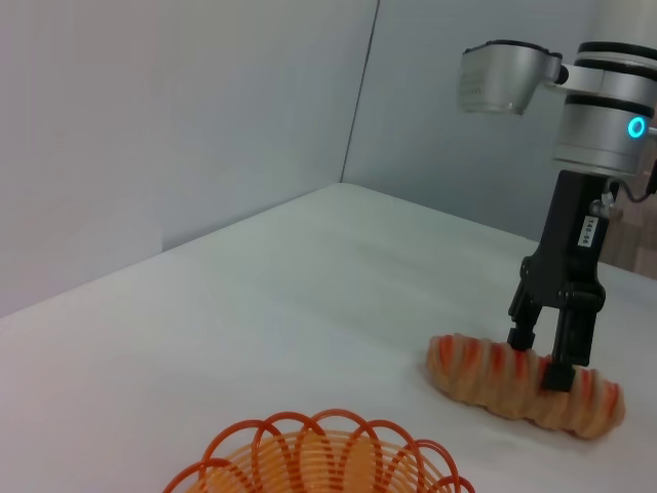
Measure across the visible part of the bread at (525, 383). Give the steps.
True span ≈ 4.8 cm
Edges: (516, 418), (534, 352)
Span in pixels = √((534 - 516)² + (418 - 352)²) = 68 px
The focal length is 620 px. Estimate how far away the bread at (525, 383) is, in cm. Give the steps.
Depth = focal length × true span / span in pixels = 620 × 4.8 / 68 = 43.8 cm
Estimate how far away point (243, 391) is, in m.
0.415
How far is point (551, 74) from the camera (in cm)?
35.4
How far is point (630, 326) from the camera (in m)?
0.618
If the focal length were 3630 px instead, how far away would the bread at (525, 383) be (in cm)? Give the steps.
Depth = focal length × true span / span in pixels = 3630 × 4.8 / 68 = 256.2 cm
